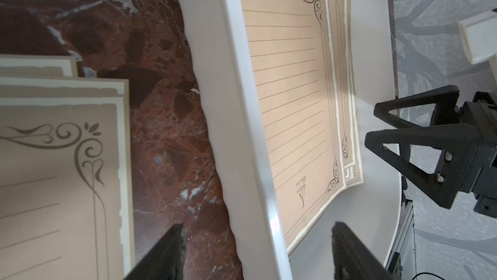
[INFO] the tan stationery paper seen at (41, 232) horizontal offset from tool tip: Left 9.9 centimeters
